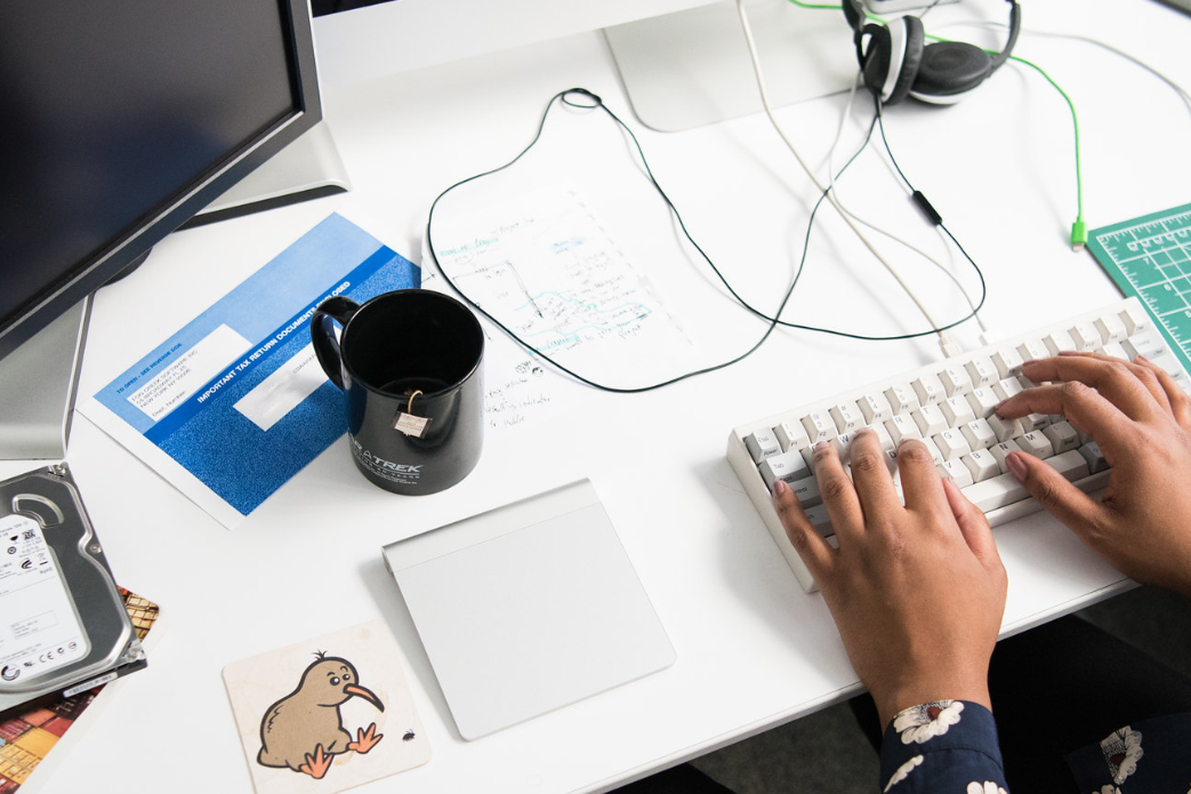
Based on this photo, what's the distance between the monitor stand @ 57,347 and the black cable @ 651,178?
a) 419 mm
b) 753 mm

a

farther from camera: the monitor stand @ 57,347 or the black cable @ 651,178?
a) the black cable
b) the monitor stand

a

What is the distance between the camera and the handwritten note paper?
a) 881 mm
b) 579 mm

a

Between the spot at 750,347 and the spot at 1169,105, which is further from where the shot was taken?
a) the spot at 1169,105
b) the spot at 750,347

a

